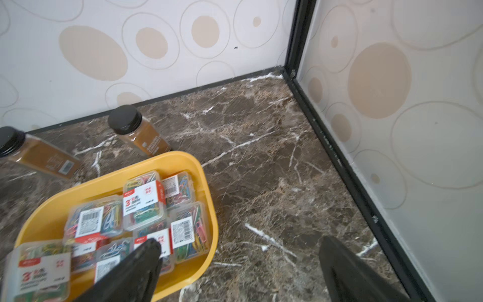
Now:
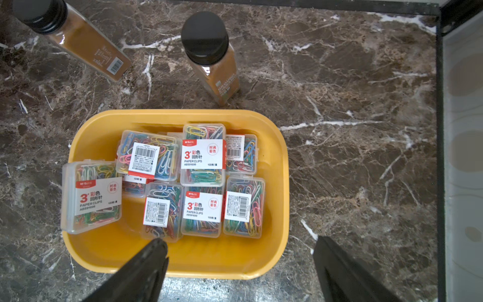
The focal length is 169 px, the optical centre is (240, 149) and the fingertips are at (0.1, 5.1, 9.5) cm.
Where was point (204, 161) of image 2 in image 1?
[142, 201]
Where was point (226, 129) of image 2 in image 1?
[159, 174]
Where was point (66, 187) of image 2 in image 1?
[8, 273]
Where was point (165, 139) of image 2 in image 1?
[109, 201]
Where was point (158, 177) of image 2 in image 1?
[104, 232]
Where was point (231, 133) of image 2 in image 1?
[166, 177]
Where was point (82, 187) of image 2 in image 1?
[26, 266]
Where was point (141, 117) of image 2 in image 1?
[85, 190]
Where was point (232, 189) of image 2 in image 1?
[175, 220]
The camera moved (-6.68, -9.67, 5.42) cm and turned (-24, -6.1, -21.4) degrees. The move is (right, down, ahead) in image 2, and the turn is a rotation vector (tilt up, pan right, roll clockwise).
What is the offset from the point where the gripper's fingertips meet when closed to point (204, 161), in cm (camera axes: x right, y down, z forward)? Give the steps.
Same point in image 1: (142, 201)
Lens distortion: small
Without the rotation = (142, 201) rotated by (24, 6.1, 21.4) degrees = (166, 95)
Disparity in y = 95 - 161 = -66 px
Pixels from centre = 95 - 149 = -54 px
Depth = (focal length * move down - pixels from centre * move ahead) / disparity = (169 * (-9.67) - (-54) * 5.42) / (-66) = (-1634.23 - (-292.68)) / (-66) = -1341.55 / (-66) = 20.3 cm
Right of the camera ~ -4.3 cm
Down from the camera ~ 1.2 cm
Offset = (right, down, depth) - fingertips = (-4.3, 1.2, 20.3) - (0.1, 5.1, 9.5) = (-4.4, -3.9, 10.8) cm
Between the fingers? no
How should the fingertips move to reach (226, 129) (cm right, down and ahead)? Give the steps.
Same point in image 1: (159, 174)
Lens distortion: small, but non-square pixels can throw off triangulation
Depth by eye ~ 22.4 cm
Right of the camera ~ -1.9 cm
Down from the camera ~ -2.5 cm
Offset = (right, down, depth) - fingertips = (-1.9, -2.5, 22.4) - (0.1, 5.1, 9.5) = (-2.0, -7.6, 12.9) cm
Between the fingers? no
